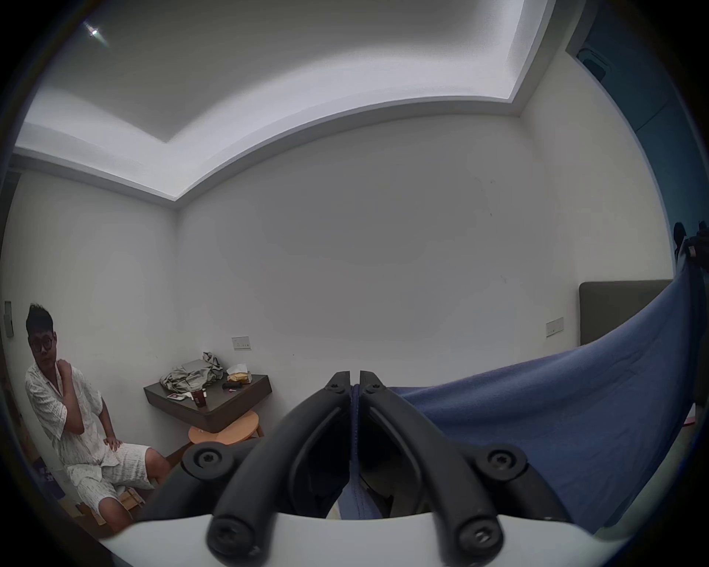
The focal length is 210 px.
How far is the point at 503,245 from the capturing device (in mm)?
1046

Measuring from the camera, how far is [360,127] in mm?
1230

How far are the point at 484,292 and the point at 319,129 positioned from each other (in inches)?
59.55

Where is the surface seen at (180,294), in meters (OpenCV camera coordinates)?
(-1.676, 0.098, 1.557)

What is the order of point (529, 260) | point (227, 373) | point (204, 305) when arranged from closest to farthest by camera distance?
1. point (529, 260)
2. point (227, 373)
3. point (204, 305)

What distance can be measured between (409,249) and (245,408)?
4.556 ft

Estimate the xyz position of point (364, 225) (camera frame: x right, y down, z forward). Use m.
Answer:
(0.055, -0.349, 1.214)

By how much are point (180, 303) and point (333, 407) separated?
7.304 ft

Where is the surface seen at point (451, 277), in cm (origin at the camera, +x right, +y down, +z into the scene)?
(54.9, -3.8, 111.1)

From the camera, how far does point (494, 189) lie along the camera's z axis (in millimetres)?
1052

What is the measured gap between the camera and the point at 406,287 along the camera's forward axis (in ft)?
3.816

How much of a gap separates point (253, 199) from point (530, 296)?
2.016 m

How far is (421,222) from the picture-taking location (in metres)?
1.148

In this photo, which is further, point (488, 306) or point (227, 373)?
point (227, 373)

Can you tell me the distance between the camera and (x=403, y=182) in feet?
3.837

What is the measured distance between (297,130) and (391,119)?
66.6cm

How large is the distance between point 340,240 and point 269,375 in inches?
42.06

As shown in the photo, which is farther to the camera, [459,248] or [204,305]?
[204,305]

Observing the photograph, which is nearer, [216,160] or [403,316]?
[403,316]

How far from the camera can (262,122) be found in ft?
4.308

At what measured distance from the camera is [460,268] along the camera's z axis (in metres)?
1.102

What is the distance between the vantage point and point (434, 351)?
112.7 centimetres

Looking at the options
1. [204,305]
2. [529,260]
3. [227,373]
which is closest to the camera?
[529,260]
